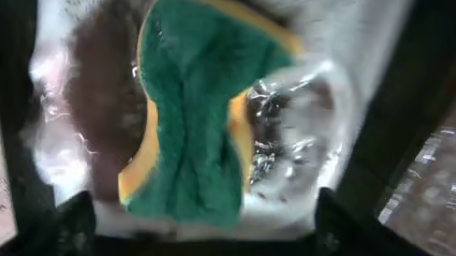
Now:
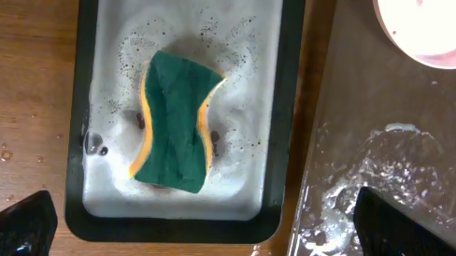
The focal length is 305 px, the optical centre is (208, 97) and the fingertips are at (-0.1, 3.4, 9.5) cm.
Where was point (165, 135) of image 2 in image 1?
[179, 144]
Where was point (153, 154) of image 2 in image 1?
[159, 177]
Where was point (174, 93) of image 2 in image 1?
[195, 80]
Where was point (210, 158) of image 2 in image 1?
[252, 178]
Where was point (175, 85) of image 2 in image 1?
[198, 66]
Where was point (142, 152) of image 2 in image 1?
[142, 165]
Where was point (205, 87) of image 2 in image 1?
[254, 72]
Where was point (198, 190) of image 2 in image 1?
[230, 223]
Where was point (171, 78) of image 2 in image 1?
[191, 50]
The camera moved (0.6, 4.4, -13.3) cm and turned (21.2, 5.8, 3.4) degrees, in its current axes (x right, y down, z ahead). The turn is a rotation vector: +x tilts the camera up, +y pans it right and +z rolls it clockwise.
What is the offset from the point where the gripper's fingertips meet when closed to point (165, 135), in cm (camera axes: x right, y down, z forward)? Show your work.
Match in image 1: (179, 144)
Lens distortion: small
Corrected for the turn = (179, 144) rotated by (-21.2, -5.8, -3.4) degrees = (148, 278)
Shift in y = 278 − 135 = 143 px
Pixels from centre = 278 − 97 = 181 px
Depth = (focal length × move down − pixels from centre × move ahead) / shift = (305 × 4.4 − 181 × (-13.3)) / 143 = (1342 − (-2407.3)) / 143 = 3749.3 / 143 = 26.2 cm
Right of the camera = (x − centre x) × depth / focal length = (165 − 208) × 26.2 / 305 = -3.7 cm
Down from the camera = (y − centre y) × depth / focal length = (135 − 97) × 26.2 / 305 = 3.3 cm
Offset = (right, down, depth) − fingertips = (-3.7, 3.3, 26.2) − (-0.1, 3.4, 9.5) = (-3.6, -0.1, 16.7) cm
Between the fingers? no
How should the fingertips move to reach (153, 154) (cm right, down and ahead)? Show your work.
Match in image 1: (159, 177)
Lens distortion: small
Corrected for the turn = (159, 177) rotated by (-21.2, -5.8, -3.4) degrees = (123, 327)
Shift in y = 327 − 154 = 173 px
Pixels from centre = 327 − 97 = 230 px
Depth = (focal length × move down − pixels from centre × move ahead) / shift = (305 × 4.4 − 230 × (-13.3)) / 173 = (1342 − (-3059)) / 173 = 4401 / 173 = 25.4 cm
Right of the camera = (x − centre x) × depth / focal length = (153 − 208) × 25.4 / 305 = -4.6 cm
Down from the camera = (y − centre y) × depth / focal length = (154 − 97) × 25.4 / 305 = 4.7 cm
Offset = (right, down, depth) − fingertips = (-4.6, 4.7, 25.4) − (-0.1, 3.4, 9.5) = (-4.5, 1.3, 15.9) cm
Between the fingers? no
